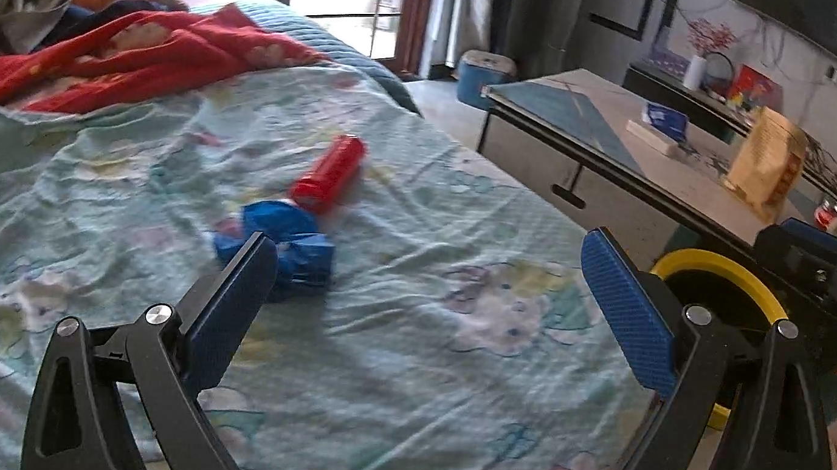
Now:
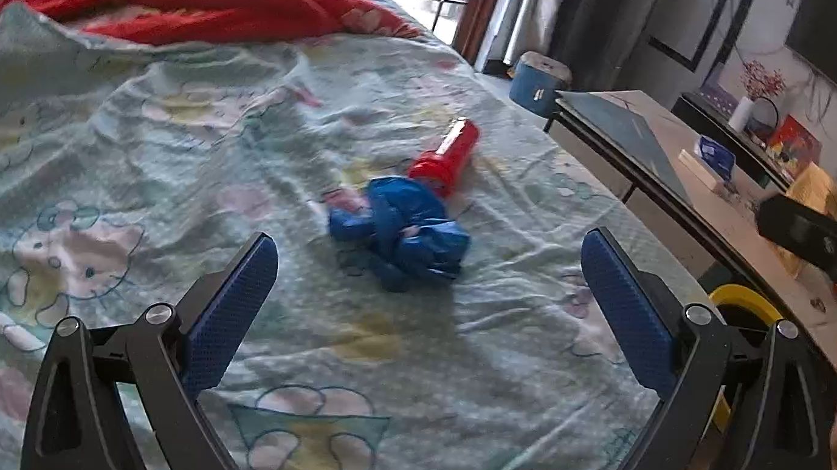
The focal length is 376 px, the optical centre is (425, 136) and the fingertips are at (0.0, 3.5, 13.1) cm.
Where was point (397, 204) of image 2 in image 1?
[268, 224]
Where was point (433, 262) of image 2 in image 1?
[295, 273]
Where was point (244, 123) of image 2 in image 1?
[151, 172]
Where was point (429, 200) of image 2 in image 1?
[299, 217]
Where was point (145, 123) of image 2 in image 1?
[77, 184]
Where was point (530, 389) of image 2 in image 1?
[401, 386]
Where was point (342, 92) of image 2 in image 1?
[243, 128]
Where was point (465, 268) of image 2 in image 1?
[338, 275]
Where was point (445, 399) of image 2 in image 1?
[314, 397]
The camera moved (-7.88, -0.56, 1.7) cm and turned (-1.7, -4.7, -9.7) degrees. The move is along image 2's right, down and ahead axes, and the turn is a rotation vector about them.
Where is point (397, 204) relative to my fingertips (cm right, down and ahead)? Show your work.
In image 1: (268, 224)
Lens distortion: too large to triangulate
Estimated depth ~ 22.8 cm
Right of the camera = (x - centre x) * depth / focal length = (397 - 425) * 22.8 / 376 = -1.7 cm
Down from the camera = (y - centre y) * depth / focal length = (204 - 136) * 22.8 / 376 = 4.1 cm
Offset = (right, down, depth) - fingertips = (-1.7, 4.1, 22.8) - (0.0, 3.5, 13.1) = (-1.7, 0.6, 9.7) cm
If I closed now, would that point be between the fingertips? no
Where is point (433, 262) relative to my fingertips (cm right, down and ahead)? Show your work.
In image 1: (295, 273)
Lens distortion: too large to triangulate
Estimated depth ~ 20.1 cm
Right of the camera ~ 0.4 cm
Down from the camera ~ 7.0 cm
Offset = (right, down, depth) - fingertips = (0.4, 7.0, 20.1) - (0.0, 3.5, 13.1) = (0.4, 3.5, 7.0) cm
If I closed now, would that point be between the fingertips? no
